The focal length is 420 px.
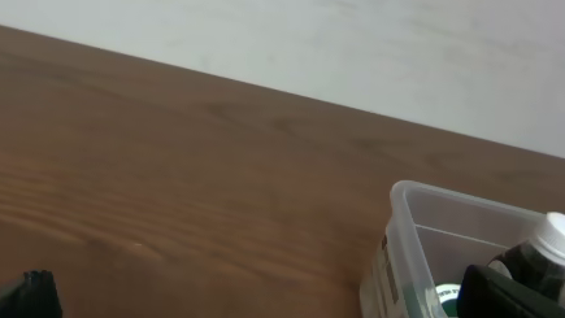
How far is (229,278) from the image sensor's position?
1.054 ft

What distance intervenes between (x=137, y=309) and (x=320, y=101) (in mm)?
427

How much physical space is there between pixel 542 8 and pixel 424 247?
1.399 ft

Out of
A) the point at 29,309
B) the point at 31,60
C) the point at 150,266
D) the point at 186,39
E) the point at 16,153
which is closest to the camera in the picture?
the point at 29,309

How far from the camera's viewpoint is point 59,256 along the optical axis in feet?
0.95

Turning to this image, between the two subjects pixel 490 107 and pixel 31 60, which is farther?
pixel 490 107

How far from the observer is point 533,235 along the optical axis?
293mm

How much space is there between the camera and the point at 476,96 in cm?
63.6

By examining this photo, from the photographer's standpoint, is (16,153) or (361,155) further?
(361,155)

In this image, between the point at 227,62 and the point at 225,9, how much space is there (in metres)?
0.08

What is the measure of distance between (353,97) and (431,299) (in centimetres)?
44.4

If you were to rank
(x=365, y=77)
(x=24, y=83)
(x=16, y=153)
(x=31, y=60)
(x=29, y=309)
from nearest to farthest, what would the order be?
(x=29, y=309) < (x=16, y=153) < (x=24, y=83) < (x=31, y=60) < (x=365, y=77)

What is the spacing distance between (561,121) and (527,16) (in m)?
0.19

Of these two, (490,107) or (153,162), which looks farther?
(490,107)

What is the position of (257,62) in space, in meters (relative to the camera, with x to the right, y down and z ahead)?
(-0.036, -0.138, 0.598)

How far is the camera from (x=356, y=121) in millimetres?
608

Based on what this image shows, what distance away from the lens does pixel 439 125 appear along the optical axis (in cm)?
66.4

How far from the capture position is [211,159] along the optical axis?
0.44 meters

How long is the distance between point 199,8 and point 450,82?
0.37m

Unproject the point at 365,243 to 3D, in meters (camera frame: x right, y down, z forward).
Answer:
(0.075, 0.077, 0.399)

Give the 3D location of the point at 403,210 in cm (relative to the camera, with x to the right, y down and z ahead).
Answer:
(7.6, 3.3, 27.6)

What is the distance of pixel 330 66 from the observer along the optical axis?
605 mm

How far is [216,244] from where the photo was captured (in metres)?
0.34
